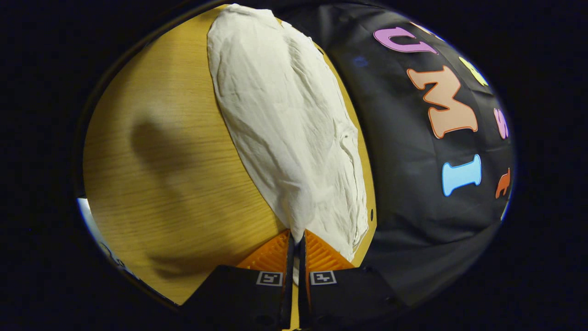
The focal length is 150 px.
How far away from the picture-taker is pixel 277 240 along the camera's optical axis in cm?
10.9

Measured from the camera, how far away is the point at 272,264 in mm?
75

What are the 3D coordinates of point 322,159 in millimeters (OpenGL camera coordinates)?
(38, 15, -196)

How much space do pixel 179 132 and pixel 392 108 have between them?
72.8 cm

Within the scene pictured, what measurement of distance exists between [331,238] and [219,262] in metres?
0.162

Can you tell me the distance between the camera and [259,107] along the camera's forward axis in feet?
0.362

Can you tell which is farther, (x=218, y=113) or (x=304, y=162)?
(x=304, y=162)

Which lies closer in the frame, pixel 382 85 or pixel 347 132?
pixel 347 132

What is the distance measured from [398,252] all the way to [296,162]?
91.4 centimetres

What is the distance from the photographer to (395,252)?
571mm

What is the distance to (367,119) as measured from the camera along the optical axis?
0.599 meters

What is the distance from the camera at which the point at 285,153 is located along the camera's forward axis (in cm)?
12.2

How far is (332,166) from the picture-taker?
0.215 meters

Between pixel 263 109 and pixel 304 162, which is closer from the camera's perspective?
pixel 263 109

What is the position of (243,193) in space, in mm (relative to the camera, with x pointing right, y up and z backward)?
(-38, -20, -104)

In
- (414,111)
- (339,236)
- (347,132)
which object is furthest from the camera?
(414,111)

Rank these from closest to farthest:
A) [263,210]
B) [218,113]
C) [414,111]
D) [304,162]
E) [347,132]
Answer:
[218,113] → [263,210] → [304,162] → [347,132] → [414,111]

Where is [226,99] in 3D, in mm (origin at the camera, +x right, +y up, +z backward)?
(-53, 61, -95)

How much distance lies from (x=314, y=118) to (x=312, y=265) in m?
0.194

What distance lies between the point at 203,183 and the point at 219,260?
0.202 ft

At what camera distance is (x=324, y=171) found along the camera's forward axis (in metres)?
0.199

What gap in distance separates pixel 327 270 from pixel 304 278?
17mm

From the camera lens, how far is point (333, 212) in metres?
0.205
